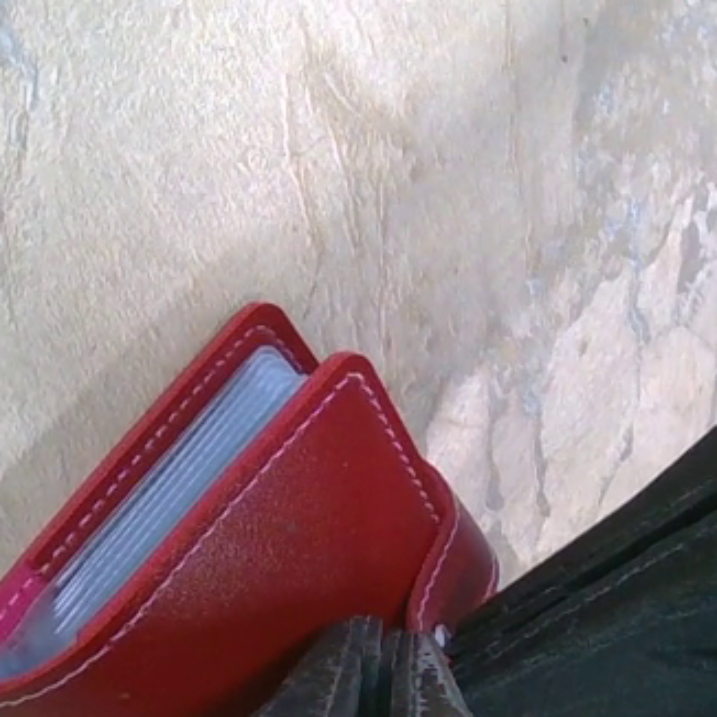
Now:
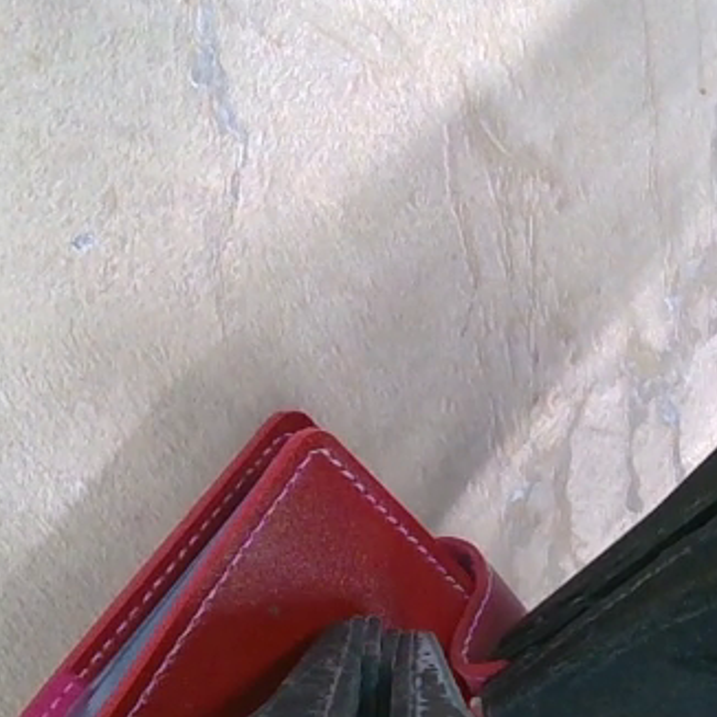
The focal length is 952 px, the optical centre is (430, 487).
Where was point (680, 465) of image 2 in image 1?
[543, 459]
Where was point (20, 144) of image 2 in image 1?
out of view
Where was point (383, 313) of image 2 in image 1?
[212, 291]
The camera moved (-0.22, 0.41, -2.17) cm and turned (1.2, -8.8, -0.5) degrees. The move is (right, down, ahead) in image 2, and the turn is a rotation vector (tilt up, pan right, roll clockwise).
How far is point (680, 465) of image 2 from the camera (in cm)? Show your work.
Match in image 1: (543, 459)
Lens distortion: small
With the camera's turn undone = (543, 459) rotated by (-1.2, 8.8, 0.5) degrees = (695, 480)
Shift in x = 695 - 680 = 15 px
Pixels from centre = 695 - 430 = 265 px
Depth = (focal length * move right - pixels from centre * move ahead) / shift = (952 * (-0.22) - 265 * (-2.17)) / 15 = (-209.44 - (-575.05)) / 15 = 365.61 / 15 = 24.4 cm
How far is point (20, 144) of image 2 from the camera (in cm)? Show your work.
Match in image 1: out of view, so can't triangulate
Estimated depth: about 13.8 cm
